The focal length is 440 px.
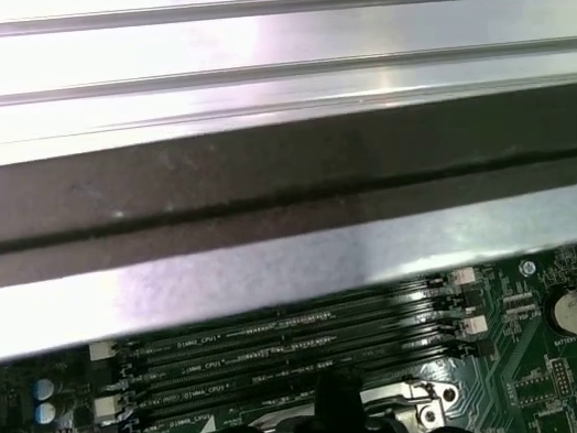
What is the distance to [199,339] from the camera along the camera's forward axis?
0.608 ft

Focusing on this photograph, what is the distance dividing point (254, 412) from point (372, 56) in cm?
19.2

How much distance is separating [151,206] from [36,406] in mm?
172

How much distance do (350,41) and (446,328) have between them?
0.530 ft

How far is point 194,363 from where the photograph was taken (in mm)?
183

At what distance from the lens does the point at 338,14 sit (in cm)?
24.6

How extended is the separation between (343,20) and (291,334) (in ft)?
0.571

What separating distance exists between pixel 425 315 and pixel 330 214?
162 millimetres

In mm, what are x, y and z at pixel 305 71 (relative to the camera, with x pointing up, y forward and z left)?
(79, 239, -9)

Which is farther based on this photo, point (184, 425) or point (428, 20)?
point (428, 20)

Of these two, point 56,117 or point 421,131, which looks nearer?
point 421,131

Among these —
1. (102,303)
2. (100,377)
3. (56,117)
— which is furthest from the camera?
(56,117)

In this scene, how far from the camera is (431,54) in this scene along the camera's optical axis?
0.246 m

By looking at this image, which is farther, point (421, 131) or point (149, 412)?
point (149, 412)

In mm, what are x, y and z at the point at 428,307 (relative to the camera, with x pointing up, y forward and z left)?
(-41, 191, -63)

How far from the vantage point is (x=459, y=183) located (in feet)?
0.155

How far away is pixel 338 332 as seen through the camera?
189 mm

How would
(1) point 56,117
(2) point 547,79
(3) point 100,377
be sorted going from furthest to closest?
(2) point 547,79, (1) point 56,117, (3) point 100,377

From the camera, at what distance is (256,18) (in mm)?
242

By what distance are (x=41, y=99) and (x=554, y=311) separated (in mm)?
269

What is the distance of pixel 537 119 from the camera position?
0.157ft

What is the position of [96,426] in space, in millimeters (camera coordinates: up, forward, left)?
(-85, 177, 78)

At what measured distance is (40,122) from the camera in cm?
22.2
